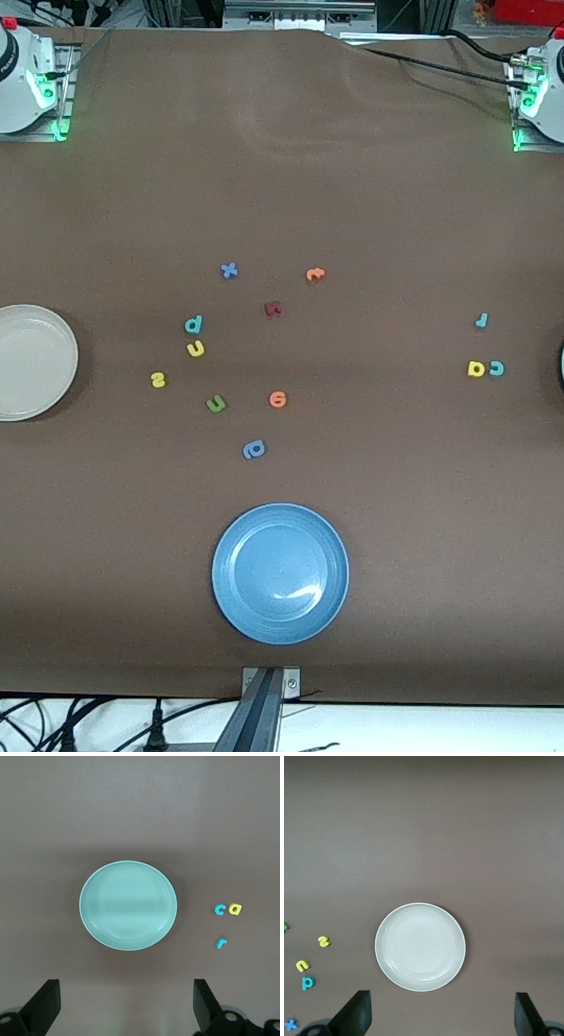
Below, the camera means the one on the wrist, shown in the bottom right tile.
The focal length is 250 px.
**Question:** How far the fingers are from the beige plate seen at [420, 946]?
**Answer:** ~40 cm

